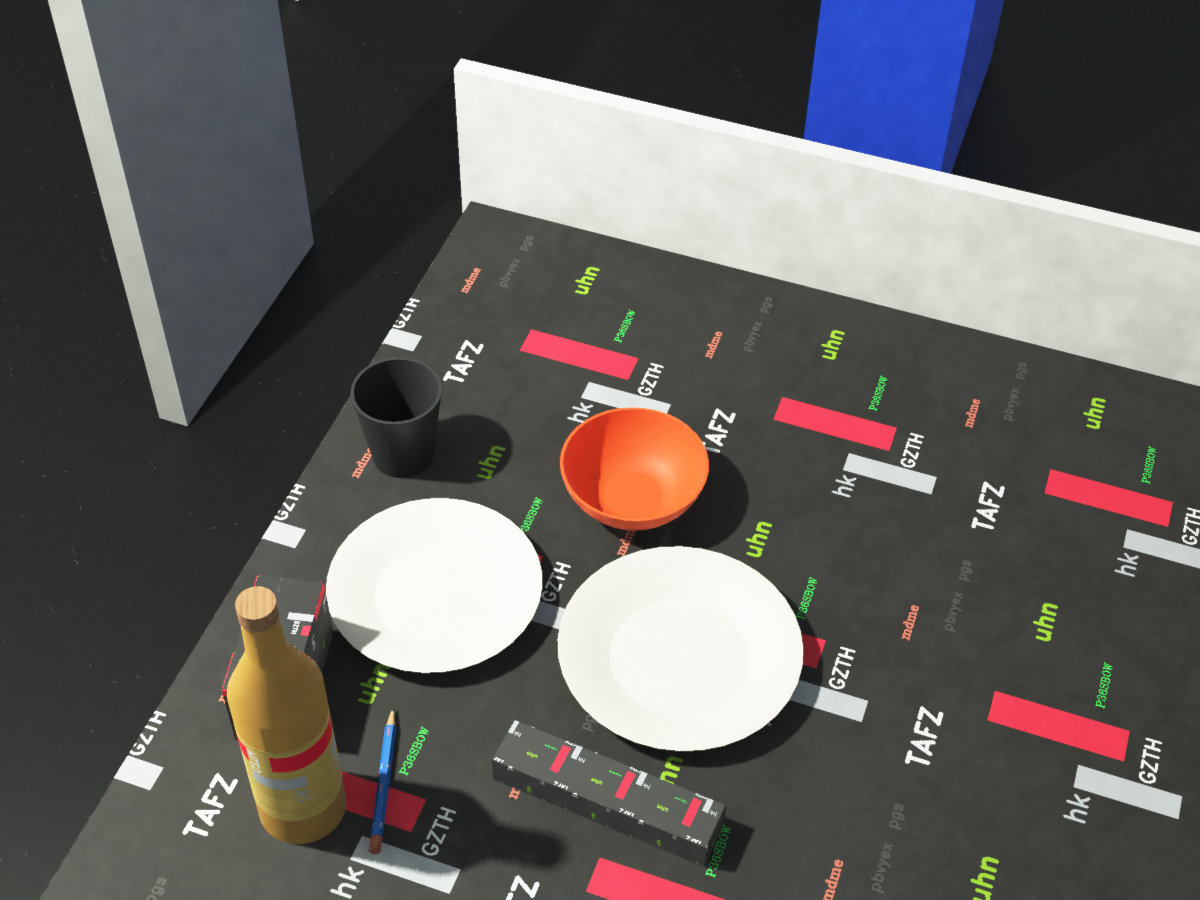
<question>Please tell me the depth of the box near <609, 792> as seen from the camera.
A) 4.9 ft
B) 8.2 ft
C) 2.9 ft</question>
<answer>A) 4.9 ft</answer>
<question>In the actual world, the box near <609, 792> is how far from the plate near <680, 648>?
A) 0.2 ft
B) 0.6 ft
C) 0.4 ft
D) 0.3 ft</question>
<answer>B) 0.6 ft</answer>
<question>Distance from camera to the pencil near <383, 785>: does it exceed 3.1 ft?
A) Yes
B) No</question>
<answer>A) Yes</answer>
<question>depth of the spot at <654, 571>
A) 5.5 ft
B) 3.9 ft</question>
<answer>A) 5.5 ft</answer>
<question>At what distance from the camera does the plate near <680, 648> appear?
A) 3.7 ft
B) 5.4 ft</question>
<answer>B) 5.4 ft</answer>
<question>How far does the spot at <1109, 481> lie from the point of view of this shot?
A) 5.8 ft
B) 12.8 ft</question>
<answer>A) 5.8 ft</answer>
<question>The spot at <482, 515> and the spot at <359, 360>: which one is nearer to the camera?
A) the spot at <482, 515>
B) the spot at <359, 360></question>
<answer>A) the spot at <482, 515></answer>
